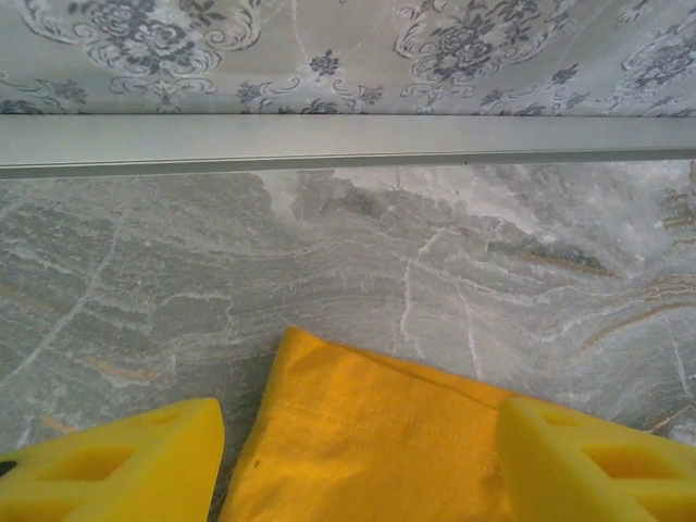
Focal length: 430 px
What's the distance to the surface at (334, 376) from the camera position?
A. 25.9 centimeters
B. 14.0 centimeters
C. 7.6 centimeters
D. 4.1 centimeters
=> B
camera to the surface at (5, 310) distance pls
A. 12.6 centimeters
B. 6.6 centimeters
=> A
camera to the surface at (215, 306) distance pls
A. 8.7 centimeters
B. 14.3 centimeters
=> B
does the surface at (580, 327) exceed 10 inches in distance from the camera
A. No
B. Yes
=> A
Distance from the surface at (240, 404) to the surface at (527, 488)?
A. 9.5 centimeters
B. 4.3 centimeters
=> A
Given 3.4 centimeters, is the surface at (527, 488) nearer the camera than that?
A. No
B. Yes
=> A
